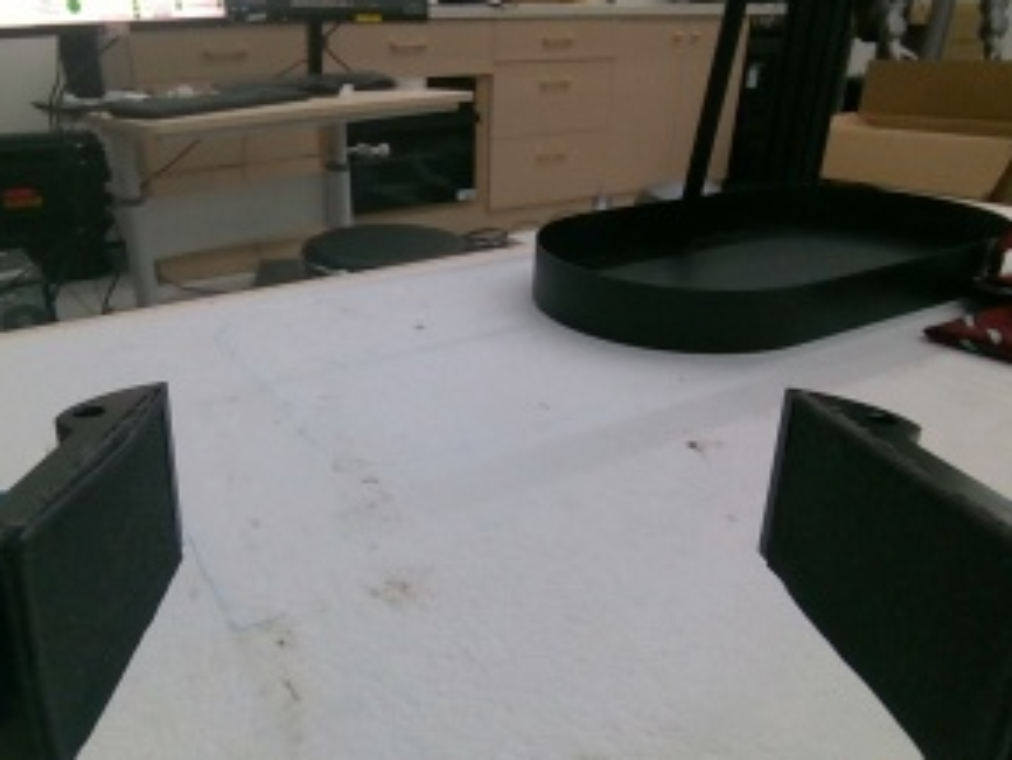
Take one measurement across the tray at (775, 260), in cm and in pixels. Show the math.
Physical span ≈ 24.2 cm
Opposite edges: (533, 299), (1002, 237)
Apparent span = √((1002 − 533)² + (299 − 237)²) = 473 px
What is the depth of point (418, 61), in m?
2.451
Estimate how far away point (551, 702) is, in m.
0.170
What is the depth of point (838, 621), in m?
0.088
